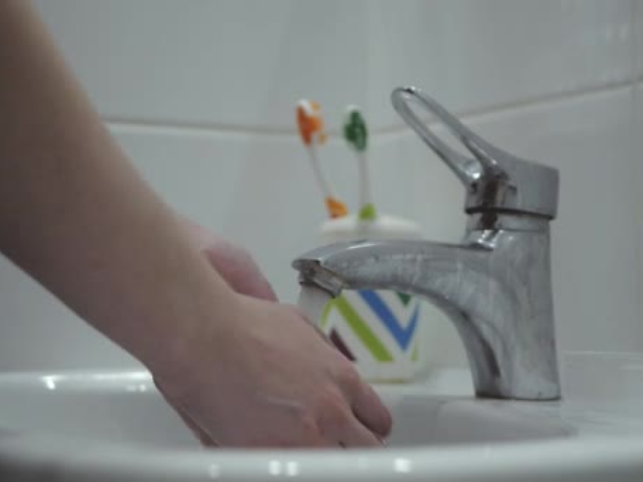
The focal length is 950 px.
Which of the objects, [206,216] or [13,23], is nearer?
[13,23]

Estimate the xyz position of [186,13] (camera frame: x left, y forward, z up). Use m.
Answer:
(0.11, 0.79, 0.19)

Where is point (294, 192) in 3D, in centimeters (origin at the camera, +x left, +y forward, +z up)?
(2, 83, 4)

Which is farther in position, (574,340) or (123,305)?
(574,340)

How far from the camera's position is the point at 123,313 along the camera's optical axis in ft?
1.15

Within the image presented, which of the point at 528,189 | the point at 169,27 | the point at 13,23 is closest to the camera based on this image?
the point at 13,23

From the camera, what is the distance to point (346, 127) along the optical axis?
0.72 m

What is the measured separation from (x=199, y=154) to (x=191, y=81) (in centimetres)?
6

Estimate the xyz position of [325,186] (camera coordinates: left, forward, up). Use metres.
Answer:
(0.00, 0.79, 0.05)

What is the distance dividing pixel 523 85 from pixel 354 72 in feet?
0.69

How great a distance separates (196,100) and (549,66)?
29 cm

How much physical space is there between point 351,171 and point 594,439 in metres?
0.59

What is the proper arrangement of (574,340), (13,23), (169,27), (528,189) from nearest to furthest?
(13,23), (528,189), (574,340), (169,27)

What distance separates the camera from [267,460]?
248 mm

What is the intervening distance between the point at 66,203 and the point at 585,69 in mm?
423

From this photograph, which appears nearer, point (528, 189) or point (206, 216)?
point (528, 189)

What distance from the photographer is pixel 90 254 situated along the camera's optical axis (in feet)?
1.10

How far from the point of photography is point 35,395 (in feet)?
2.13

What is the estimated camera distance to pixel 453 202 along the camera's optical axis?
77 centimetres

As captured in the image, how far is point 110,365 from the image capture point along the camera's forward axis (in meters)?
0.76

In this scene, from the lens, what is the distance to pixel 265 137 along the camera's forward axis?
32.3 inches

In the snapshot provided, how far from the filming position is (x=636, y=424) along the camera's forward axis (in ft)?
1.35

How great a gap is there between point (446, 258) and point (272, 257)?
1.06 ft
